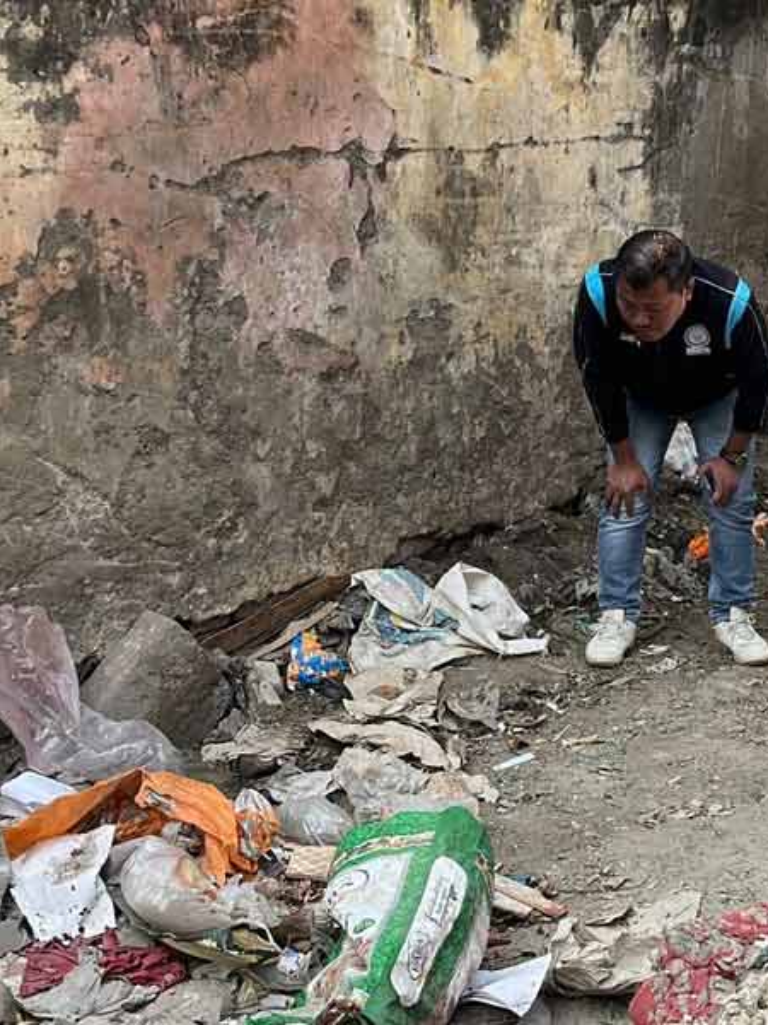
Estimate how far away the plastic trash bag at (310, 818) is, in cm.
413.3
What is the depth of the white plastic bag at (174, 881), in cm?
354.9
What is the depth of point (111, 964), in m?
3.537
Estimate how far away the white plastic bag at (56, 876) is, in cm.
367.8
